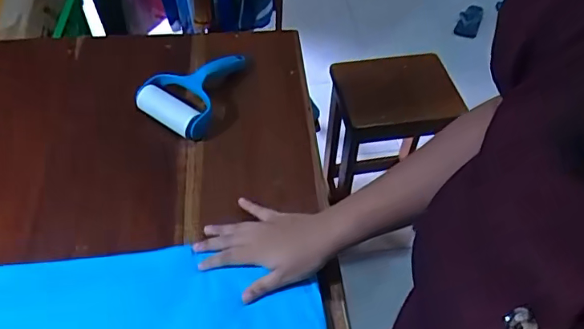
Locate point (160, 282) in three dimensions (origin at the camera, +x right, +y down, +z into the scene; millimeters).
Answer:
(-156, 138, 580)

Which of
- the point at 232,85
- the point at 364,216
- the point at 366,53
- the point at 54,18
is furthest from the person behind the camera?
the point at 366,53

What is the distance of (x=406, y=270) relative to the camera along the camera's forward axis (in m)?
1.259

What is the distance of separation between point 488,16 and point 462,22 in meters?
0.116

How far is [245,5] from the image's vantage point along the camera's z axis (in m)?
1.394

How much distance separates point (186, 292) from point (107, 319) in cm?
9.2

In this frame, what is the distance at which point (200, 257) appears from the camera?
599mm

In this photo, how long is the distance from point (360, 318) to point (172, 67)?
75.0 centimetres

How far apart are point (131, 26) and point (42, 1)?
35.0cm

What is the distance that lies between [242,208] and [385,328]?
2.357 ft

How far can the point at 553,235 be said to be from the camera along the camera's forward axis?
218mm

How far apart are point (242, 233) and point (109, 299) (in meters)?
0.169

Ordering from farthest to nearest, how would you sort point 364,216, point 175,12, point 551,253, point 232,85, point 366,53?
point 366,53 > point 175,12 > point 232,85 > point 364,216 > point 551,253

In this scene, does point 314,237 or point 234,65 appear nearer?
point 314,237

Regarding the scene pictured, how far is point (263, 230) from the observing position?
58.6 centimetres

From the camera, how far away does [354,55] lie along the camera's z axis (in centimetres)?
226.0

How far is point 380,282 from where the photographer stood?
1.243m

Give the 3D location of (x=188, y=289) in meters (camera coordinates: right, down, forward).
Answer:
(-0.122, 0.146, 0.576)

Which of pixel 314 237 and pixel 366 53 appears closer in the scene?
pixel 314 237

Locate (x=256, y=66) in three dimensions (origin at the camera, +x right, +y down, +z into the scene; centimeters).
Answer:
(-6.0, -16.5, 82.6)

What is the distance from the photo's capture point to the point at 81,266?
588 millimetres

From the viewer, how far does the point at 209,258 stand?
592 millimetres

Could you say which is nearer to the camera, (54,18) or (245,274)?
(245,274)
